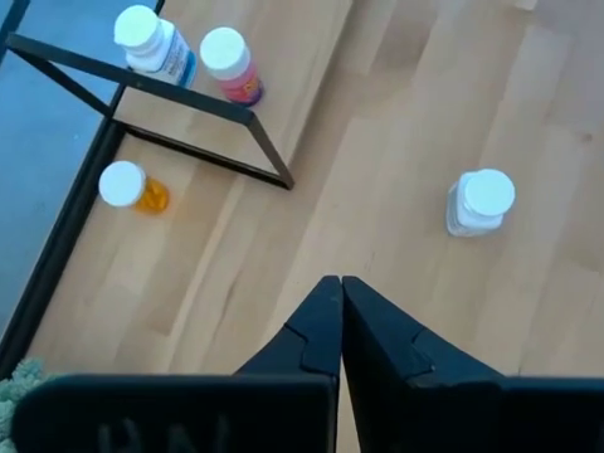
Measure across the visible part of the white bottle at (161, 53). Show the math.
True size ≈ 8.5 cm
Endpoints: (116, 21), (193, 75)
Apparent size = √((193 − 116)² + (75 − 21)²) = 94 px
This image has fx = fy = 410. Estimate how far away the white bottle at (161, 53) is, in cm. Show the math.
Depth = focal length × true size / apparent size = 410 × 8.5 / 94 = 37.1 cm
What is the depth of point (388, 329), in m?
0.075
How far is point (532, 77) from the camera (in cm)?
42.3
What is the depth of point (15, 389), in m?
0.336
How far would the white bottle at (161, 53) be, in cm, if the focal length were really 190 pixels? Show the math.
Depth = focal length × true size / apparent size = 190 × 8.5 / 94 = 17.2 cm
